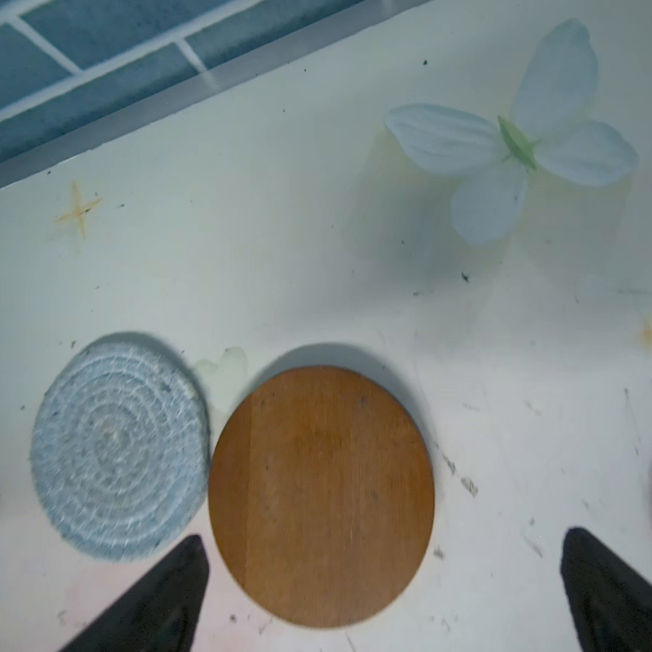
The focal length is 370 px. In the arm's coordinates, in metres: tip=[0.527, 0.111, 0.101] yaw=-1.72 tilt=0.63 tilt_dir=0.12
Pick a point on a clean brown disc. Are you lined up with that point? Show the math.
Clean brown disc: pixel (321, 496)
Going straight down, the gripper lands at: (408, 482)
Offset right in the image: about -0.041 m
Offset up in the image: about -0.007 m
Image right, in the arm's axes = (cos(yaw), sin(yaw)) = (cos(-1.72), sin(-1.72)) = (-0.149, -0.989)
Image up, in the arm's axes = (-sin(yaw), cos(yaw)) = (0.989, -0.149)
Move = offset right * image right + offset up * image up = -0.041 * (-0.149, -0.989) + (-0.007) * (0.989, -0.149) = (-0.001, 0.042) m
Goal = tip + move = (0.527, 0.111) + (-0.001, 0.042) = (0.526, 0.153) m
Distance to move = sqrt((-0.001)^2 + 0.042^2) = 0.042 m
Lined up (within 0.02 m)? 0.042 >= 0.02, so no
